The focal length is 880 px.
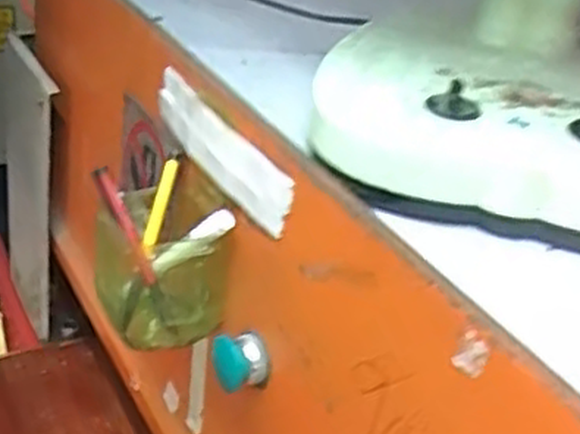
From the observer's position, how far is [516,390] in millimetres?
373

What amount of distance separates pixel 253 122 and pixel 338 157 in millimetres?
69

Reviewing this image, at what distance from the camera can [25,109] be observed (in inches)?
35.45

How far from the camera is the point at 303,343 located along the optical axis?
0.529 m

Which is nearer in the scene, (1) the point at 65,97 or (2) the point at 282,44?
(2) the point at 282,44

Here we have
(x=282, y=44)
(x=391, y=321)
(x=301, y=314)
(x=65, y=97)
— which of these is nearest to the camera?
(x=391, y=321)

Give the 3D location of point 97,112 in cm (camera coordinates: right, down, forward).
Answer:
(-18.9, -10.3, 85.0)

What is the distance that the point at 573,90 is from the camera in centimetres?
52.5

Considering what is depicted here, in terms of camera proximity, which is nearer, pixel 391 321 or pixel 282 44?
pixel 391 321

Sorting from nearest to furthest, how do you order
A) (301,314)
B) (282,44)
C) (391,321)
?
(391,321), (301,314), (282,44)

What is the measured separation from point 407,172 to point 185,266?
0.609 feet

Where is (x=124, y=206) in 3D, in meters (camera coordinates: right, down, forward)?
(-0.119, -0.008, 0.619)

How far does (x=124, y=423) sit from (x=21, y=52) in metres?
0.403

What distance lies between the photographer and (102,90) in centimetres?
82.4

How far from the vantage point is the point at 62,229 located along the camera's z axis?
956 millimetres

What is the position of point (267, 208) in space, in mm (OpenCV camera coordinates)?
(-14, -5, 532)

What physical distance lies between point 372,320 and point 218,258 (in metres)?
0.156

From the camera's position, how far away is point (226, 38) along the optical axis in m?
0.694

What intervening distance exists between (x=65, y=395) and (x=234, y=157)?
0.471 meters

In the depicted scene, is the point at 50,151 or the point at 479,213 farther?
the point at 50,151

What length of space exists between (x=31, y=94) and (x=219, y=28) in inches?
10.15

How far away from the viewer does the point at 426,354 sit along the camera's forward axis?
42.7 centimetres

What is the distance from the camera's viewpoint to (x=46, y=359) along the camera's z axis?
96.4cm
